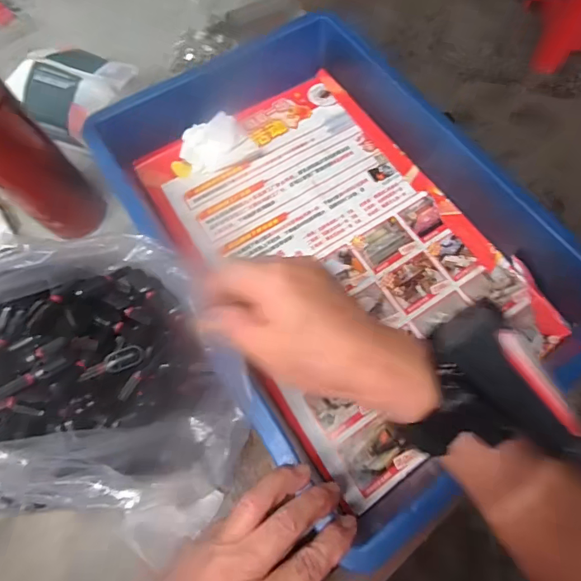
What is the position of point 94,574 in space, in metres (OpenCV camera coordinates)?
(-0.139, 0.202, 0.358)

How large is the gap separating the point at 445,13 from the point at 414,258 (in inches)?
58.69

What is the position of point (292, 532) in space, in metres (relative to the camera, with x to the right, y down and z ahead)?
(0.003, 0.134, 0.263)

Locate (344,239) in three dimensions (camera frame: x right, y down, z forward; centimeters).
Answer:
(5.6, -5.3, 42.9)

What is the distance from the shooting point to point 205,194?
460mm

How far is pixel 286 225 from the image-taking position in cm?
44.0

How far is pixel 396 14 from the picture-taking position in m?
1.470

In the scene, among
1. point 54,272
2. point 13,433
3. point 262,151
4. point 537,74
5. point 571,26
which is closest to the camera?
point 13,433

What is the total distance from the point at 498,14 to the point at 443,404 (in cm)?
167.7

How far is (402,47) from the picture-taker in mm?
1397

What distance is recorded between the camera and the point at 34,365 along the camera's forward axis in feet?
0.956

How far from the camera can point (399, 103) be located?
1.431 feet

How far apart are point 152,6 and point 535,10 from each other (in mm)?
1382

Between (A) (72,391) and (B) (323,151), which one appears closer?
(A) (72,391)

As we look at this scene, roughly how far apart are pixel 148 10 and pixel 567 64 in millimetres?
1350

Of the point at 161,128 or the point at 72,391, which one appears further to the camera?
the point at 161,128

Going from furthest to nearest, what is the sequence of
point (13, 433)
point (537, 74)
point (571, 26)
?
1. point (537, 74)
2. point (571, 26)
3. point (13, 433)

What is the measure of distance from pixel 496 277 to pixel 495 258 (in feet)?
0.062

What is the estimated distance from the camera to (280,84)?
49.2 cm

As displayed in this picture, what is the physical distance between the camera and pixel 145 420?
0.322 m

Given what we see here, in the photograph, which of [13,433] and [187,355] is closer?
[13,433]

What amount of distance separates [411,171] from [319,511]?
332mm

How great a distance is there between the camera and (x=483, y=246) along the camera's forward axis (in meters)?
0.412
